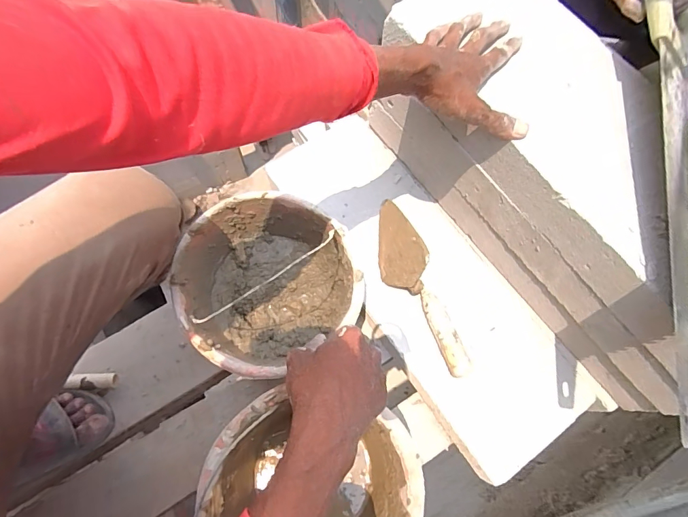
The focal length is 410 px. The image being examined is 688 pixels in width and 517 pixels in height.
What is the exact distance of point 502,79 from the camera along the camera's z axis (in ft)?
1.597

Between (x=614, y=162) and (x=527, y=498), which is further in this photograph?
(x=527, y=498)

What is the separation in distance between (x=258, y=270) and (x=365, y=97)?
1.191 ft

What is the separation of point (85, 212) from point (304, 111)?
24.3 cm

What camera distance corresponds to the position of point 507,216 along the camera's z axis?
0.541 metres

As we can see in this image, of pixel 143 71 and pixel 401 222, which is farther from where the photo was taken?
pixel 401 222

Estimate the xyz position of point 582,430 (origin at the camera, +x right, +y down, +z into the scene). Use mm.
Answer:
(574, 415, 979)

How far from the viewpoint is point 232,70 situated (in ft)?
0.846

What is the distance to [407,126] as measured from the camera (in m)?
0.629

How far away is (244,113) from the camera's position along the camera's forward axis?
0.277 metres

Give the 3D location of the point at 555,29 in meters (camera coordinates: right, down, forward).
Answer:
(0.273, -0.295, 0.523)

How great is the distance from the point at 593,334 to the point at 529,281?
0.103 metres

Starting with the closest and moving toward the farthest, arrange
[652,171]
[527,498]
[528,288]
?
[652,171] → [528,288] → [527,498]

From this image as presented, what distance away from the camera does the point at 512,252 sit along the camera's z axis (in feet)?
1.895

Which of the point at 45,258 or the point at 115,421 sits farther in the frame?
the point at 115,421

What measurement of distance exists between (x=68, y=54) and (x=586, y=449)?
1.097m

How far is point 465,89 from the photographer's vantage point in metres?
0.420

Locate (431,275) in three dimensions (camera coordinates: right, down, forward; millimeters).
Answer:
(144, 29, 669)

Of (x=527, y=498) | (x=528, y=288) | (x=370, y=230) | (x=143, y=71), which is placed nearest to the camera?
(x=143, y=71)

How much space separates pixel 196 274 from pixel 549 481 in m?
0.838

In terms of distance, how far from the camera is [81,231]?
0.393 m

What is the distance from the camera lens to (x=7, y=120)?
175 millimetres

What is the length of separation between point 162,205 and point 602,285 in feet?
1.635
